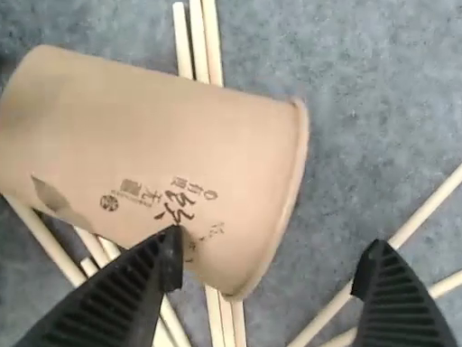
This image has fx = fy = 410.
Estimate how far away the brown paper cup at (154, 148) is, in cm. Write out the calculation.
Actual size: about 11.1 cm
Opposite edges: (8, 82), (291, 211)
Apparent size = sqrt((291 - 8)^2 + (211 - 82)^2) = 311 px
Depth = focal length * actual size / apparent size = 410 * 11.1 / 311 = 14.6 cm
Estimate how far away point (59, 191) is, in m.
0.149
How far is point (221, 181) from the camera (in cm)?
13.3
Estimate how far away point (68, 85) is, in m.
0.147
